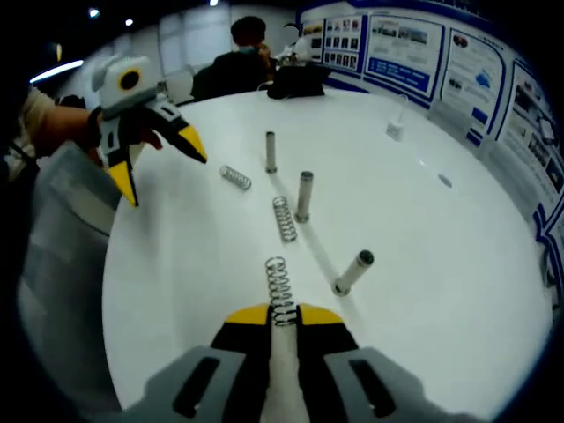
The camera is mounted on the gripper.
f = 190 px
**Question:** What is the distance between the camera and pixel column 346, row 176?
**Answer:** About 25.1 centimetres.

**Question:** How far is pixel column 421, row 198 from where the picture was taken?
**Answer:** About 23.1 centimetres.

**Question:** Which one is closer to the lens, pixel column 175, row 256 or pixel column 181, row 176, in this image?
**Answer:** Pixel column 175, row 256.

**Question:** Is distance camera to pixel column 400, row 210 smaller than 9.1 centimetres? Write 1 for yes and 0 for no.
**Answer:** 0

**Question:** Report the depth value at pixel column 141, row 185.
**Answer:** About 23.5 centimetres.

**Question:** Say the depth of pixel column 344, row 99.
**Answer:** About 58.7 centimetres.

